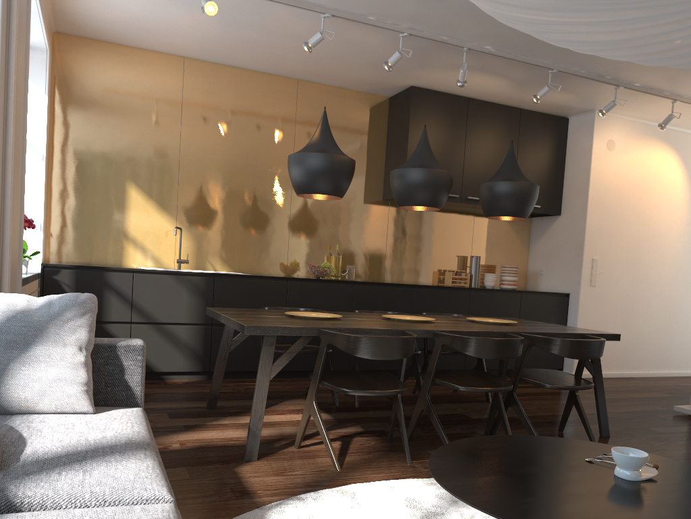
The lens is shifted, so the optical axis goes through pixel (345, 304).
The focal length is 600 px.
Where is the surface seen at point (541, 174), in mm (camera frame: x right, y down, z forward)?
(2104, -1391, 6404)

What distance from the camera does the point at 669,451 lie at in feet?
12.0

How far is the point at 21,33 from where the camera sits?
2969mm

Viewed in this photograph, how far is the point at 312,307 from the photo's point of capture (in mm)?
5254

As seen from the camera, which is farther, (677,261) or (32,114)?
(677,261)

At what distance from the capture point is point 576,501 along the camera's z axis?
1402mm

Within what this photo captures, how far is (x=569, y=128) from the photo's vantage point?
6486 mm

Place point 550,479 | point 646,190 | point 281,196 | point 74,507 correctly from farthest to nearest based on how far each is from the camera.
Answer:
point 646,190 > point 281,196 > point 550,479 > point 74,507

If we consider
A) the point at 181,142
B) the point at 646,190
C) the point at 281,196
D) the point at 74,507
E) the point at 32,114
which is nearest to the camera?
the point at 74,507

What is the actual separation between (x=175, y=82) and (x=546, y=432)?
4.24 metres

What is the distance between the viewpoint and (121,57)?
514cm

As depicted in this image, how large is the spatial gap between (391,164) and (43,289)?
11.2ft

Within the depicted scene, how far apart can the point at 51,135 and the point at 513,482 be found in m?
4.87

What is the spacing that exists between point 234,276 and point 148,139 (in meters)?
1.50

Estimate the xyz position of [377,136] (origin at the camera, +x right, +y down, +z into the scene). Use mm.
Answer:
(330, -1721, 6138)

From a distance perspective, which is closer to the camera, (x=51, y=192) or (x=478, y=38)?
(x=478, y=38)

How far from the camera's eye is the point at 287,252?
231 inches

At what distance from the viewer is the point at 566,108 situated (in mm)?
6162

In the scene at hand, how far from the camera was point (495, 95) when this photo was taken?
5.89m

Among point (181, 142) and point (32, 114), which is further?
point (181, 142)

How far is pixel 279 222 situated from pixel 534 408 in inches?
114

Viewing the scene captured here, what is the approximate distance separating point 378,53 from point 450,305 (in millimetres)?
2378

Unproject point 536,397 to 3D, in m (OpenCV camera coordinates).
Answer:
(1.63, 0.80, 5.10)
